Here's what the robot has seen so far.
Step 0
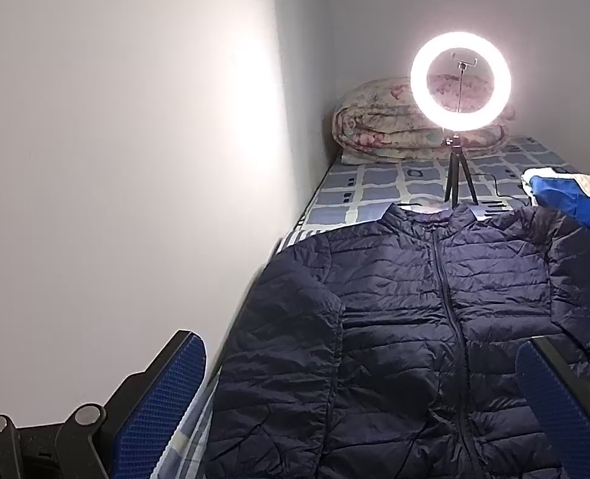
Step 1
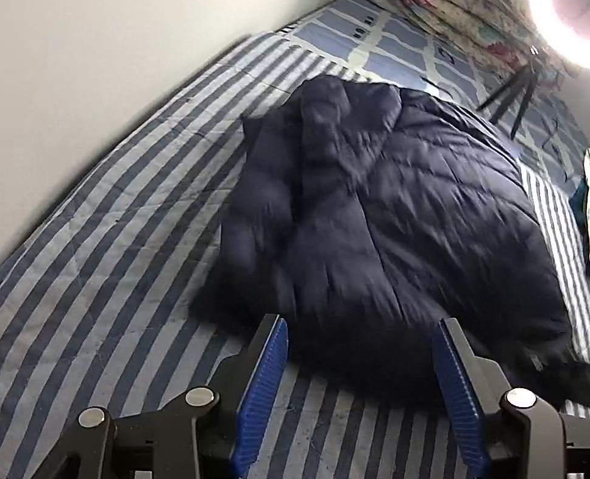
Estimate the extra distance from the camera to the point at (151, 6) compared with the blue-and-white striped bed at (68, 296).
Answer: ~5.3cm
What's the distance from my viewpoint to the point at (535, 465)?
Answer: ~4.7cm
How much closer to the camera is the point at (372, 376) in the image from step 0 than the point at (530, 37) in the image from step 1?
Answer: 38.4cm
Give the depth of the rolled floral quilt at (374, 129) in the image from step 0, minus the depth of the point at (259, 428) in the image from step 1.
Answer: 132.2cm
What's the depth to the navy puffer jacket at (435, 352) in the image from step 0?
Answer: ~47.5cm
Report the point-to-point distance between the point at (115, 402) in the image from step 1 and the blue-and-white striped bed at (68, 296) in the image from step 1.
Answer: ~8.1cm
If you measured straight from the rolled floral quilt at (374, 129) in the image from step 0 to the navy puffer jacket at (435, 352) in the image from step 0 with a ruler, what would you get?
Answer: ~110.9cm
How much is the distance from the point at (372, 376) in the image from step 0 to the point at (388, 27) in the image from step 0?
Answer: ~171.7cm
